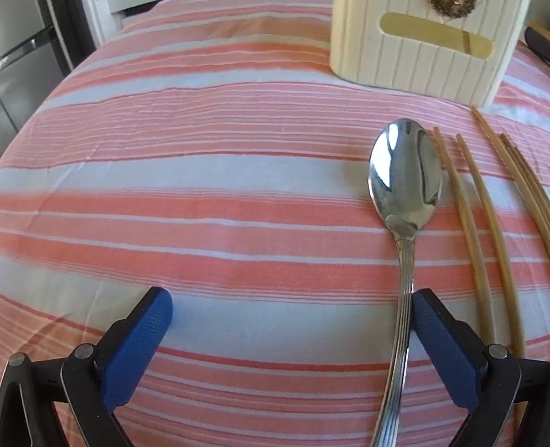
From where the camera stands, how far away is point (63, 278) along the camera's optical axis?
0.117 meters

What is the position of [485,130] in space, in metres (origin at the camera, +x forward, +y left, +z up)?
(0.169, -0.166, 0.072)

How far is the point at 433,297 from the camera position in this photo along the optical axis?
9.3cm

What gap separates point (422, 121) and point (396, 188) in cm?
8.4

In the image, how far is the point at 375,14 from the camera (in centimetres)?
14.8

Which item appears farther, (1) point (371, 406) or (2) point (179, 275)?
(2) point (179, 275)

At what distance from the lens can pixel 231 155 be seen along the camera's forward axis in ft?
0.514

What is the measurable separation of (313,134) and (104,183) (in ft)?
0.439

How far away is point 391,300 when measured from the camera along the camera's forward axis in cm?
10.8

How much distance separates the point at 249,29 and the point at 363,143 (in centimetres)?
23.0

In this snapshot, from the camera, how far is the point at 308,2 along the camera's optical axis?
35.8 cm

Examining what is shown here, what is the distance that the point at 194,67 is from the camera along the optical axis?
22.3 centimetres

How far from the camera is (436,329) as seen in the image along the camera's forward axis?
8.1 cm

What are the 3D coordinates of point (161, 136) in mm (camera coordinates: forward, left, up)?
(171, 77, 57)

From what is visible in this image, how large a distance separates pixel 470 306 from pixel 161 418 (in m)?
0.139

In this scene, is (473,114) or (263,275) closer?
(263,275)

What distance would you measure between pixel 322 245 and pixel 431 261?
5.3 cm

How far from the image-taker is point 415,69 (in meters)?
0.175

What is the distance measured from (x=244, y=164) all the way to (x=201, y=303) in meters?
0.078

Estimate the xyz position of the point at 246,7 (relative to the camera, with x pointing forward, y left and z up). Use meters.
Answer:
(0.347, 0.050, 0.338)

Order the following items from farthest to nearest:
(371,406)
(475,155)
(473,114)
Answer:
(473,114)
(475,155)
(371,406)

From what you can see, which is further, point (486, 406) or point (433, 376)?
point (433, 376)

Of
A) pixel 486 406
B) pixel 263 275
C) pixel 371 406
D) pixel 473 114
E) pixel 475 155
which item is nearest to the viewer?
pixel 486 406
